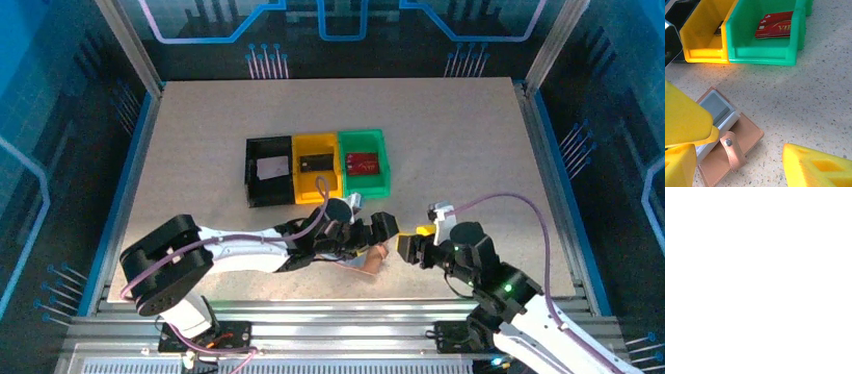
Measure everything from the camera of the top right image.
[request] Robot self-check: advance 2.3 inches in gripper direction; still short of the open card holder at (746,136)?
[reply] Yes.
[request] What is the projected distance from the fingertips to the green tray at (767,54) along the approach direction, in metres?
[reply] 0.181 metres from the fingertips.
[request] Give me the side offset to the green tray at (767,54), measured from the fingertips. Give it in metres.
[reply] About 0.047 metres right, I think.
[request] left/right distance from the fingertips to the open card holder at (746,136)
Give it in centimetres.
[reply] Looks like 1.1 centimetres right.
